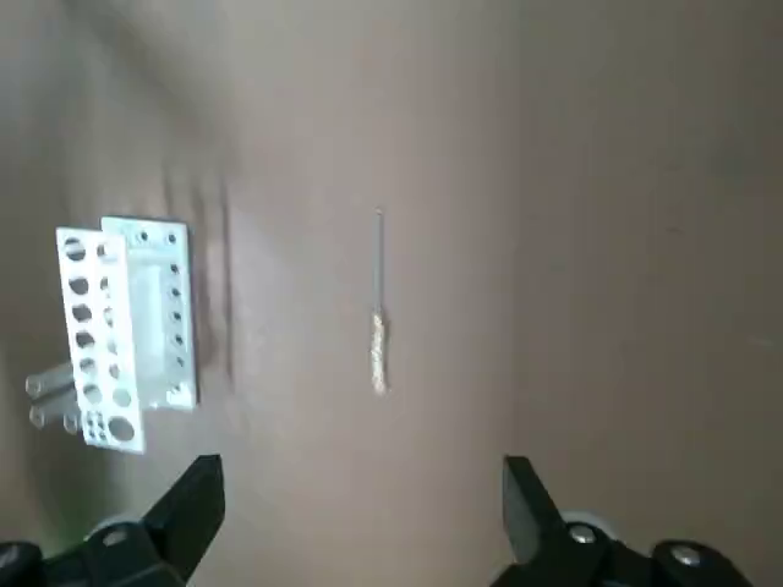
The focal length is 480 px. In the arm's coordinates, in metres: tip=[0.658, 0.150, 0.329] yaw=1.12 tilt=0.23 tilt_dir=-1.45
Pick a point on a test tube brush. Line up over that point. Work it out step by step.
Test tube brush: at (378, 321)
Going straight down, the gripper lands at: (449, 272)
Error right in the picture ≈ -0.072 m
Error up in the picture ≈ -0.053 m
Picture right, in the arm's axes = (cos(yaw), sin(yaw)) = (cos(1.12), sin(1.12)) = (0.436, 0.900)
Picture up, in the arm's axes = (-sin(yaw), cos(yaw)) = (-0.900, 0.436)
Move = error right * picture right + error up * picture up = -0.072 * (0.436, 0.900) + (-0.053) * (-0.900, 0.436) = (0.016, -0.088) m
Goal = tip + move = (0.658, 0.150) + (0.016, -0.088) = (0.674, 0.062) m
Length of the move = sqrt(0.016^2 + (-0.088)^2) = 0.089 m
Lined up already (within 0.02 m)? 0.089 >= 0.02, so no
